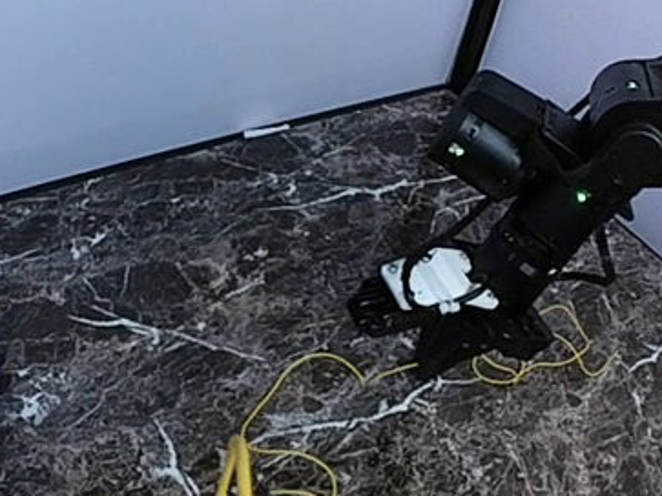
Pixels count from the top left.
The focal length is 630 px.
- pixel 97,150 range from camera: 65.4 centimeters.
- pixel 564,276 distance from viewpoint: 59.0 centimeters.
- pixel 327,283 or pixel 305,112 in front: Pixel 327,283.
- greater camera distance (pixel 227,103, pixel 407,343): Pixel 227,103.
